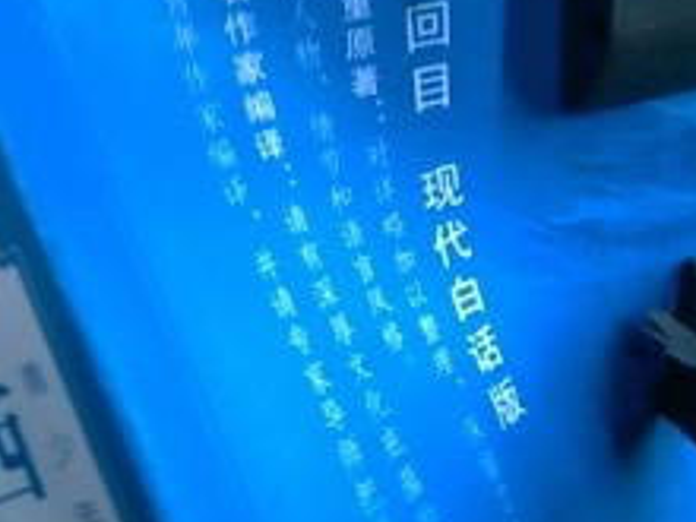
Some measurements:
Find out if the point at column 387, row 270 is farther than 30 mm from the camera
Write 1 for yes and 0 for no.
1
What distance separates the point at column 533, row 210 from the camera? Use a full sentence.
As far as I can tell, the point at column 533, row 210 is 80 mm from the camera.
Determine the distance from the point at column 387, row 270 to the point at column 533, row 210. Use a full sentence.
As the crow flies, the point at column 387, row 270 to the point at column 533, row 210 is 20 mm.
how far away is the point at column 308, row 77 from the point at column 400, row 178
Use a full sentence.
Between the point at column 400, row 178 and the point at column 308, row 77, the distance is 14 mm.
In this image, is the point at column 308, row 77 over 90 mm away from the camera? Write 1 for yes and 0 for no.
0
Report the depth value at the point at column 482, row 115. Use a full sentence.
Relative to the camera, the point at column 482, row 115 sits at a depth of 72 mm.
